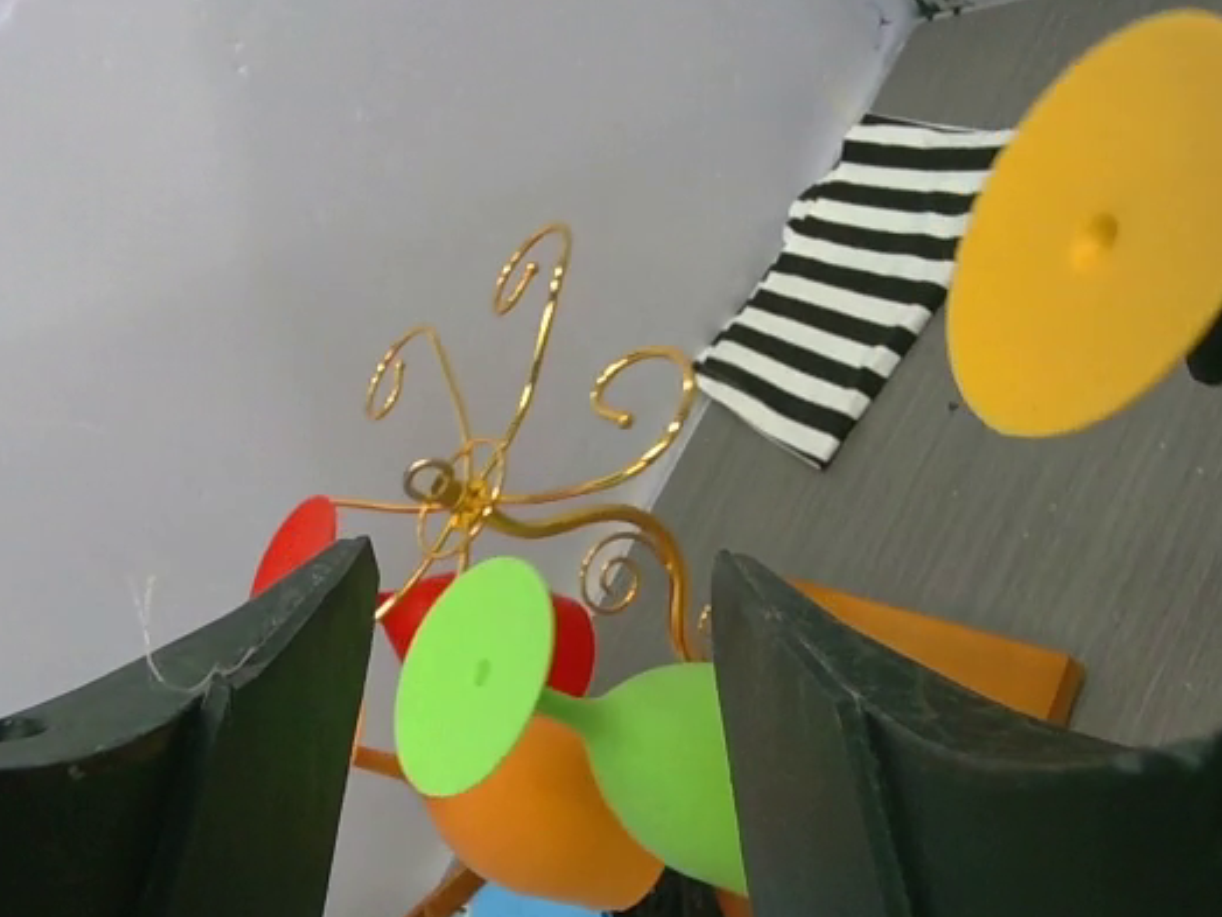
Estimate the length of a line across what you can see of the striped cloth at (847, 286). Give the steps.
Physical size ≈ 28.4 cm
Opposite edges: (759, 428), (946, 127)
Size in pixels = √((946 − 759)² + (428 − 127)²) = 354 px
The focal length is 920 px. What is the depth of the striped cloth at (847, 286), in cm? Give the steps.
Depth = focal length × physical size ÷ size in pixels = 920 × 28.4 ÷ 354 = 73.8 cm
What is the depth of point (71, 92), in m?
0.560
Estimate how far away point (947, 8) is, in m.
0.849
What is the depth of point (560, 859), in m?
0.369
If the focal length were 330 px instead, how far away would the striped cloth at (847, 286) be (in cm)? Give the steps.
Depth = focal length × physical size ÷ size in pixels = 330 × 28.4 ÷ 354 = 26.5 cm
